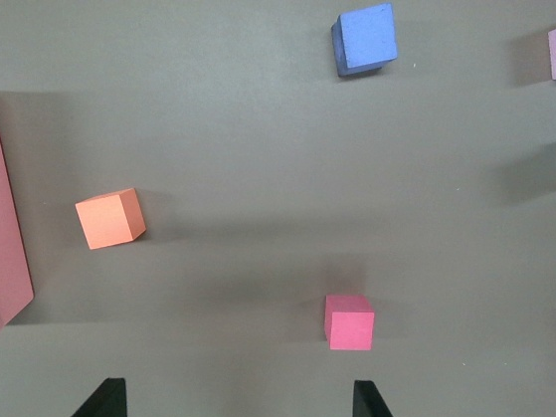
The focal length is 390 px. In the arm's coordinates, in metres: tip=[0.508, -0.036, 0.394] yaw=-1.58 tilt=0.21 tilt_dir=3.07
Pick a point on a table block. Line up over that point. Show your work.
Table block: pixel (349, 315)
Spot straight below the gripper: (261, 202)
Offset right in the picture: about 0.119 m
Offset up in the picture: about -0.148 m
Picture right, in the arm's axes = (cos(yaw), sin(yaw)) = (cos(-1.58), sin(-1.58)) = (-0.009, -1.000)
Picture up, in the arm's axes = (-sin(yaw), cos(yaw)) = (1.000, -0.009)
Move = offset right * picture right + offset up * picture up = 0.119 * (-0.009, -1.000) + (-0.148) * (1.000, -0.009) = (-0.149, -0.118) m
Target = tip + move = (0.508, -0.036) + (-0.149, -0.118) = (0.359, -0.154) m
Length of the move = sqrt((-0.149)^2 + (-0.118)^2) = 0.190 m
Lined up already (within 0.02 m)? 0.190 >= 0.02, so no
